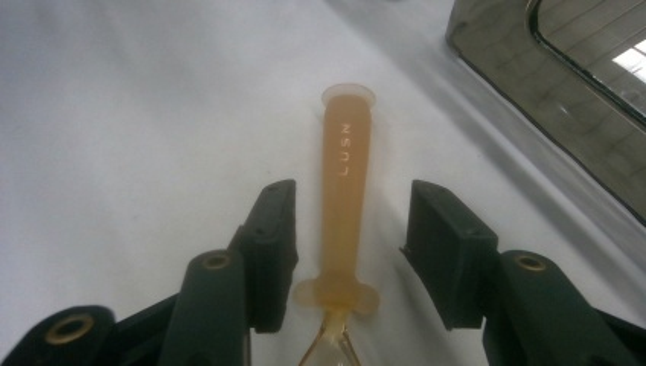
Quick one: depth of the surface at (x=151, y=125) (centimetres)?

14.8 centimetres

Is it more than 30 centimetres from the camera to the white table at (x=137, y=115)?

nope

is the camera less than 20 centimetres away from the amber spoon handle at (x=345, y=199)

yep

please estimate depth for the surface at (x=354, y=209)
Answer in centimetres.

11.7 centimetres

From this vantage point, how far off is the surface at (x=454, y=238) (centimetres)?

7.1 centimetres

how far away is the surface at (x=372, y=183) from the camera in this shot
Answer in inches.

5.0 inches

